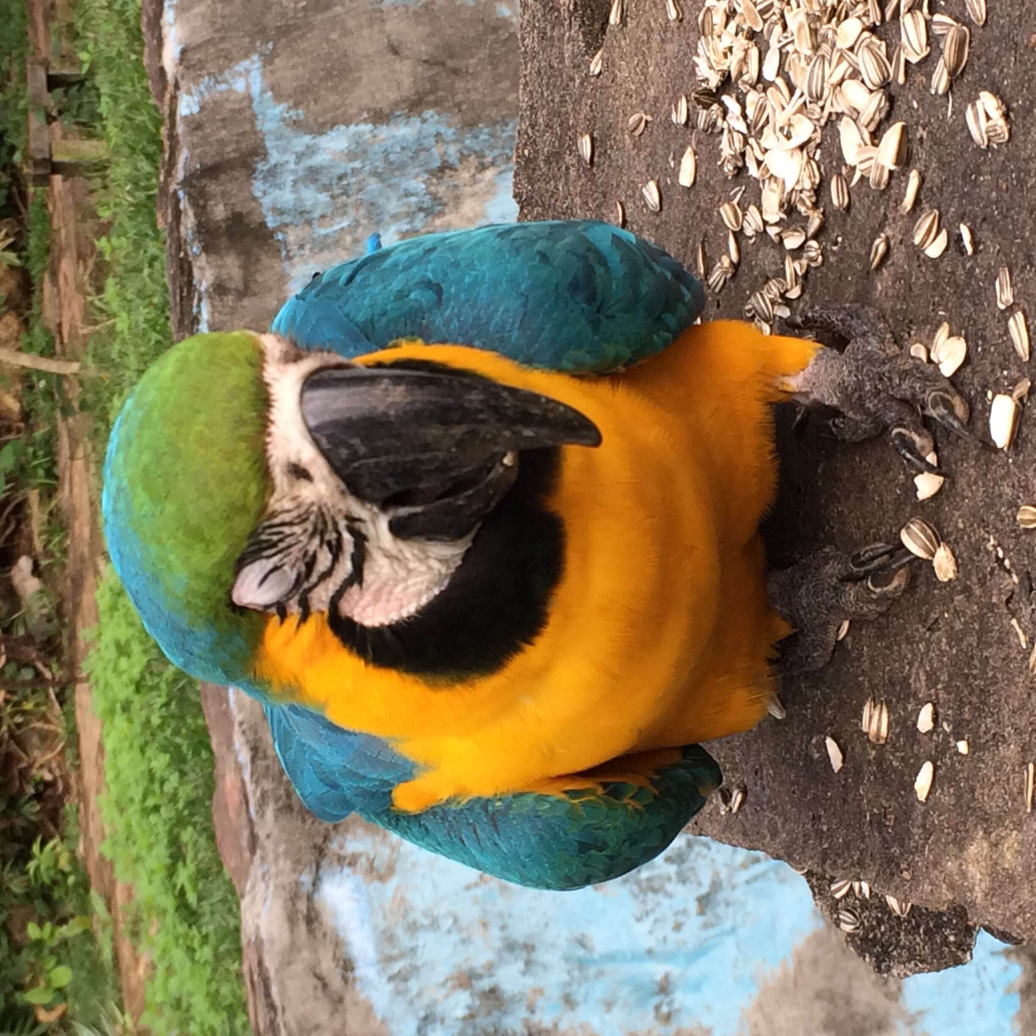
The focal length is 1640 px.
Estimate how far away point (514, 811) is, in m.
0.56
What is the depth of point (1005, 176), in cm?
47.3
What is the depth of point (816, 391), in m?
0.54
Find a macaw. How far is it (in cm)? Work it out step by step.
Pixel: (500, 532)
Endpoints: (109, 544), (960, 432)
Size in the image = √((960 - 109)² + (544 - 432)²) = 858 px
Physical size ≈ 26.0 cm
Distance = focal length × physical size / size in the image = 1640 × 26.0 / 858 = 49.7 cm
